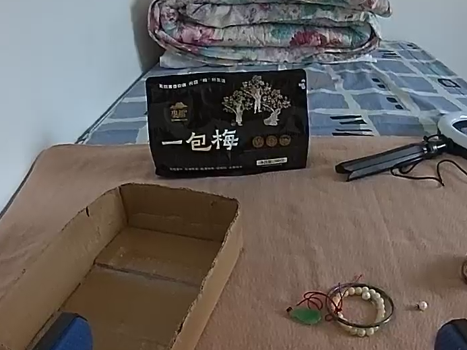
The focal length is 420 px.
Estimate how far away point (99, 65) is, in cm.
92.2
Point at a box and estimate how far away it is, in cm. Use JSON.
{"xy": [130, 295], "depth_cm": 40.4}
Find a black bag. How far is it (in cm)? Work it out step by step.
Pixel: (228, 123)
Opposite edges: (147, 127), (308, 118)
Size in pixels = √((308 − 147)² + (127 − 118)²) = 161 px
Physical size ≈ 23.5 cm
Distance = focal length × physical size / size in pixels = 420 × 23.5 / 161 = 61.3 cm
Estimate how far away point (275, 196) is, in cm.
56.8
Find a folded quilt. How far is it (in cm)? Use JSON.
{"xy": [268, 5], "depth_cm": 114.8}
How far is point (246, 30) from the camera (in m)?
1.180
